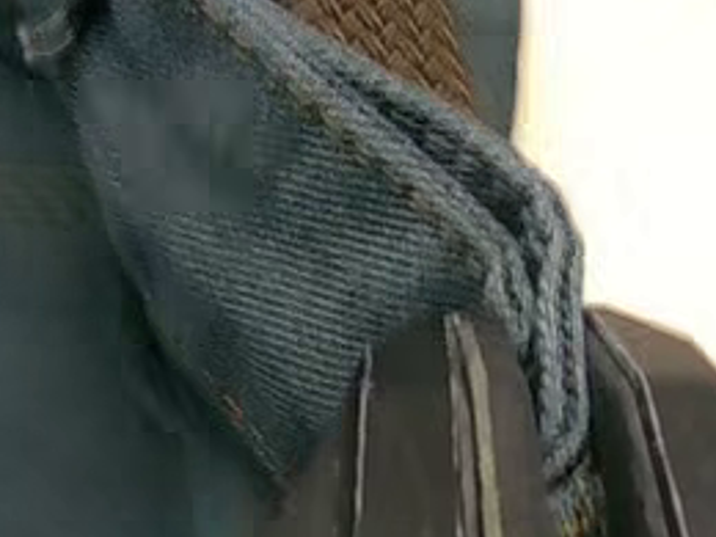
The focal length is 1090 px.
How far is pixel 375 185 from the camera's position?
3.87 inches

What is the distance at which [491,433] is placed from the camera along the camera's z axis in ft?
0.232

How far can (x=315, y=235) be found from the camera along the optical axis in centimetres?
10.6

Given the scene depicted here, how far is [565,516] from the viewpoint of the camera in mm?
73

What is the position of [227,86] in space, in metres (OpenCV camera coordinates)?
(-0.014, -0.020, 0.120)

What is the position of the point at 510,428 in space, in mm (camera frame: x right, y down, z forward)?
(10, 11, 71)

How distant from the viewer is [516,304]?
86 millimetres

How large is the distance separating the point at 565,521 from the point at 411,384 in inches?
0.56

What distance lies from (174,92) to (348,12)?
24 mm

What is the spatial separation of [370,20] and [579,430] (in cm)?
7.6

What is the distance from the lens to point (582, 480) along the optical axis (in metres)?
0.075

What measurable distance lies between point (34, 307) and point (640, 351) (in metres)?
0.099

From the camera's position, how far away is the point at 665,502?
6.5 centimetres

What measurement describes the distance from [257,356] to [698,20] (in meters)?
0.159

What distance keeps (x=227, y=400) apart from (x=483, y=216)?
0.043m

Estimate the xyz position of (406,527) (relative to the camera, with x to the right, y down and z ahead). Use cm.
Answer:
(0.3, 1.5, 6.4)

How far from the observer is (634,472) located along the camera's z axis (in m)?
0.068

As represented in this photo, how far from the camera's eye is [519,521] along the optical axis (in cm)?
6.4
